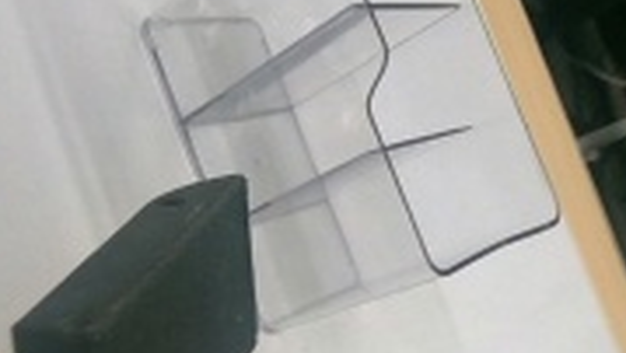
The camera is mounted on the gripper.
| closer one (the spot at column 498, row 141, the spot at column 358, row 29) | the spot at column 358, row 29 |
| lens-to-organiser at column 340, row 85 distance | 235 mm |
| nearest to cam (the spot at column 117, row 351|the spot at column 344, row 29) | the spot at column 117, row 351 |
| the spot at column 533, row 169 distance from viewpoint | 259 mm |
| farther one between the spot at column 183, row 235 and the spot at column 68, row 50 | the spot at column 68, row 50 |
